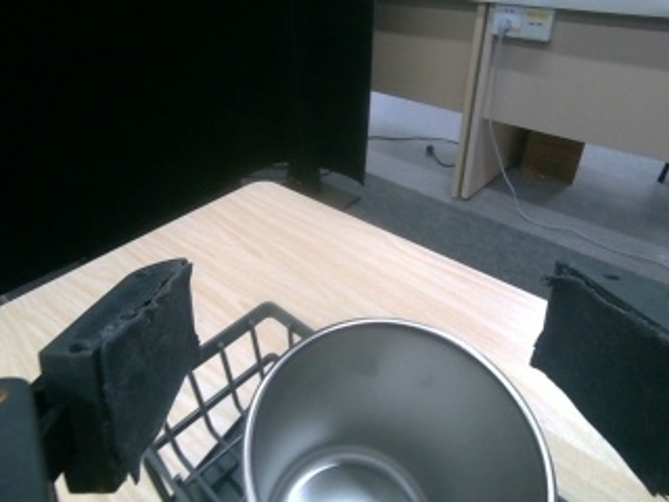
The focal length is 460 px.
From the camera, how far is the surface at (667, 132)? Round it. Roughly 1.3 m.
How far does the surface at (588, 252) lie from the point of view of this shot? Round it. The surface at (588, 252) sits about 1.5 m away.
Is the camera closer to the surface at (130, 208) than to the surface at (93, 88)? no
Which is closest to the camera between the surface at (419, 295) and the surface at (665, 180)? The surface at (419, 295), by the look of it.
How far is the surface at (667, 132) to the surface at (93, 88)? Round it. That's roughly 1.4 m.
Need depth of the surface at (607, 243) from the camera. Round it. Its depth is about 1.5 m.
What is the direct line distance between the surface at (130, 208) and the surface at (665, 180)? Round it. approx 2.0 m
